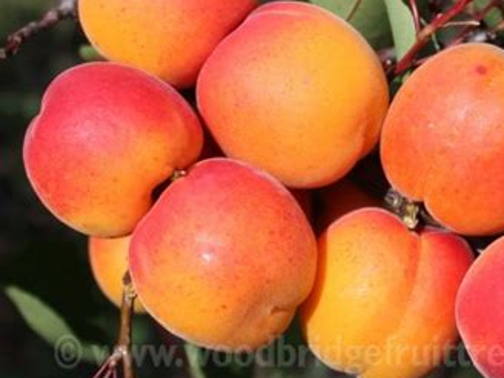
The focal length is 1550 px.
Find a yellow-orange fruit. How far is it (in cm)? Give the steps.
Pixel: (294, 94)
Edge pixels: (215, 51), (377, 139)
Size in pixels = sqrt((377 - 215)^2 + (139 - 51)^2) = 184 px
True size ≈ 4.7 cm
Depth = focal length * true size / size in pixels = 1550 * 4.7 / 184 = 39.6 cm
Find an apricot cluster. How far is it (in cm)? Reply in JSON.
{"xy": [300, 165], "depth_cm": 40.2}
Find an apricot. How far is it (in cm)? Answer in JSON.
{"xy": [478, 139], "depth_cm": 39.3}
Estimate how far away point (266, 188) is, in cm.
39.6
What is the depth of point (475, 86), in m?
0.397
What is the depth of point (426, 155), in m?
0.397
